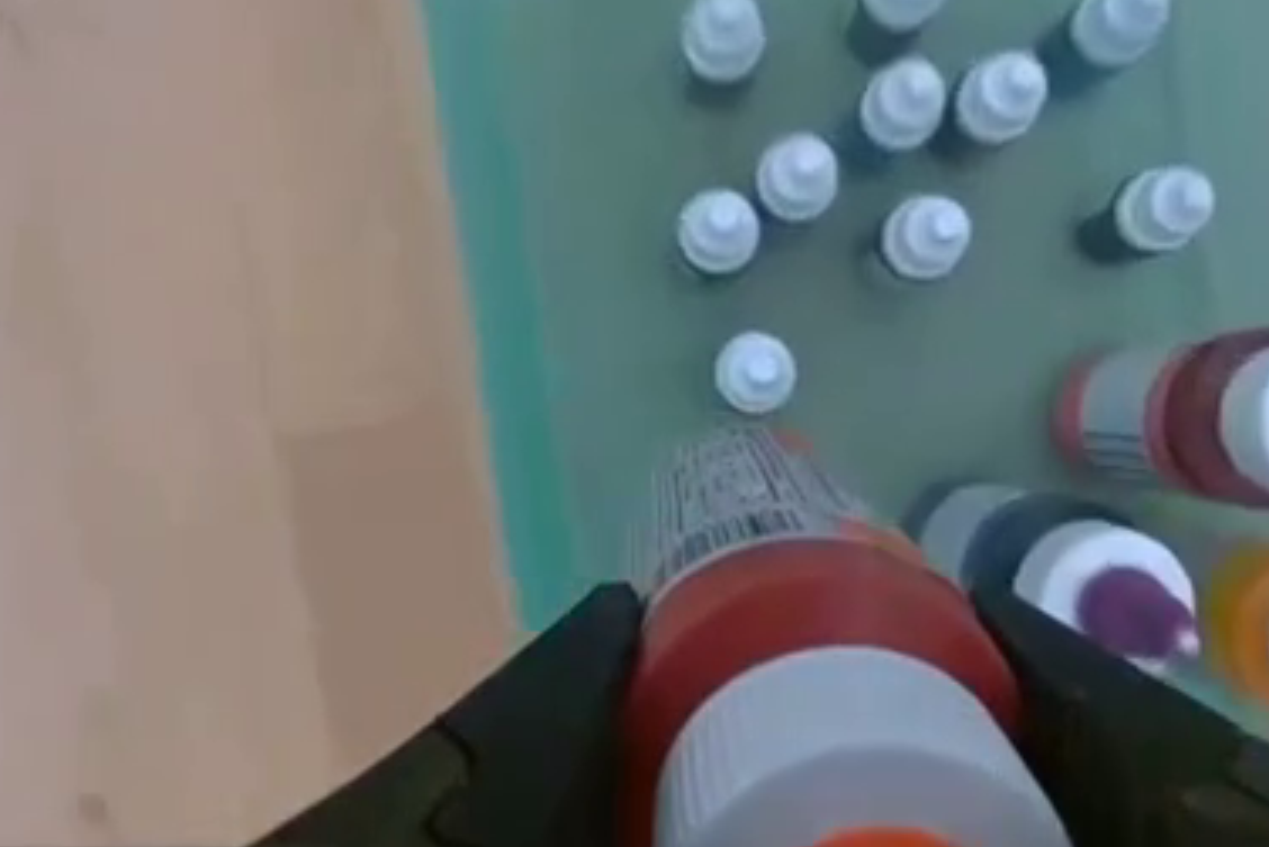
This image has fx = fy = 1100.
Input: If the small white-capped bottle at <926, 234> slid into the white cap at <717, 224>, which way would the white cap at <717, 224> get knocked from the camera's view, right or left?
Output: left
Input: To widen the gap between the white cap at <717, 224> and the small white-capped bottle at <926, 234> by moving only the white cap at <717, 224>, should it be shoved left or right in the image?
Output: left
